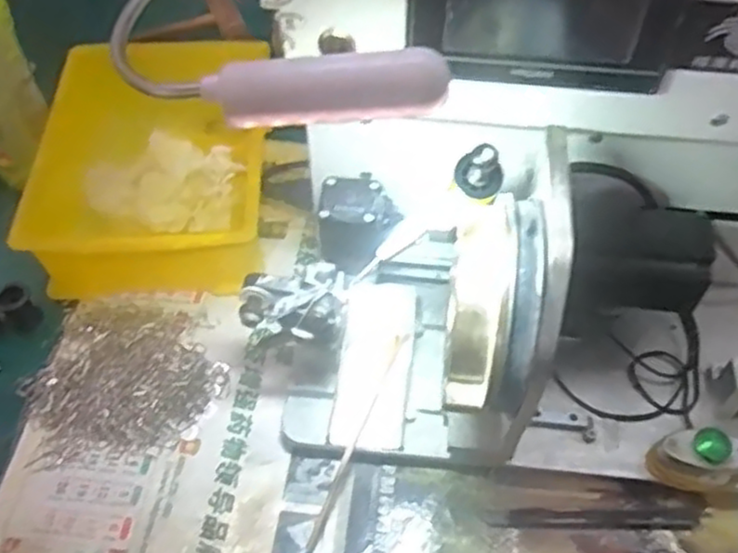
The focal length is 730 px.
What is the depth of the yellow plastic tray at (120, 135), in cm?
62.9
